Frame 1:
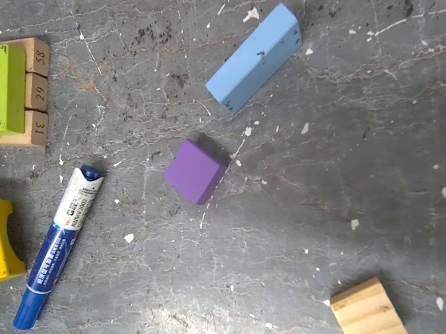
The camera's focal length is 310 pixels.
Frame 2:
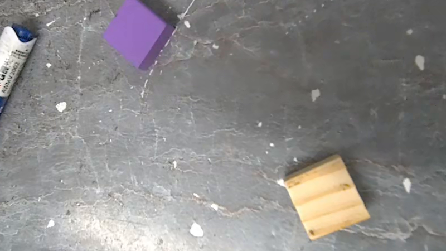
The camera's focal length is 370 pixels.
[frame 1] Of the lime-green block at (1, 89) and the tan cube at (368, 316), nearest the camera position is the tan cube.
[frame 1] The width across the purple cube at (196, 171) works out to 33 millimeters.
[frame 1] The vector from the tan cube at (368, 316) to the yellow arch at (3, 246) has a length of 259 millimeters.
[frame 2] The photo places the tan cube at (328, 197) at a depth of 181 millimeters.
